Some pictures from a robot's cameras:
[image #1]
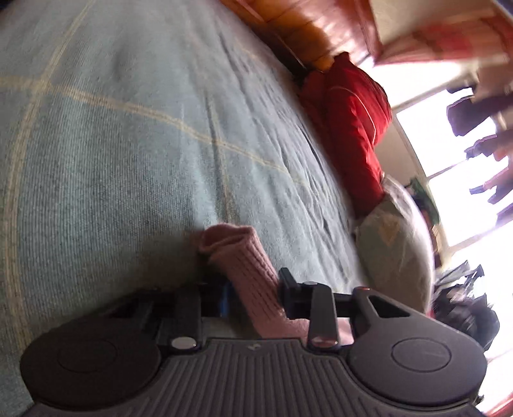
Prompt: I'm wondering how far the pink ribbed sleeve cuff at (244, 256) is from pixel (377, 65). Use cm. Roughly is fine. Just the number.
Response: 160

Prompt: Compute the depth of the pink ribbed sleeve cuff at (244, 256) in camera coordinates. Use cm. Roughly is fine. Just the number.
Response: 11

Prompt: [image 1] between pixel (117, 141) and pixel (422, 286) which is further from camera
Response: pixel (422, 286)

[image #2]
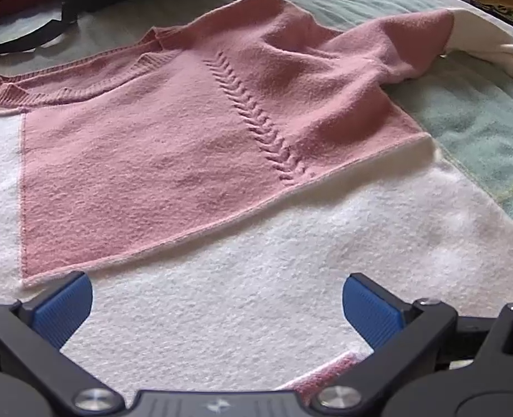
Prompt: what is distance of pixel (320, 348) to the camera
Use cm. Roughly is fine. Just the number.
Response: 18

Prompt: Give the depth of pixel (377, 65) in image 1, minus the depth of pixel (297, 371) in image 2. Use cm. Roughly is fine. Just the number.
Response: 95

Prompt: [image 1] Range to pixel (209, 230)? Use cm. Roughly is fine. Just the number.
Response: 12

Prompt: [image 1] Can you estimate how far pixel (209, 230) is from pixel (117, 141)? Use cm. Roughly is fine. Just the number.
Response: 7

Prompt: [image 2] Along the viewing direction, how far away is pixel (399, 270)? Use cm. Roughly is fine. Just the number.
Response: 21

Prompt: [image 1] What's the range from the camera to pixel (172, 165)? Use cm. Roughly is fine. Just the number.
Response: 13

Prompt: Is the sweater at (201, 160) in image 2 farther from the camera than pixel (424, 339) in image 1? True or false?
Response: True

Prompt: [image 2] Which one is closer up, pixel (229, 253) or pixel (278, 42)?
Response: pixel (229, 253)

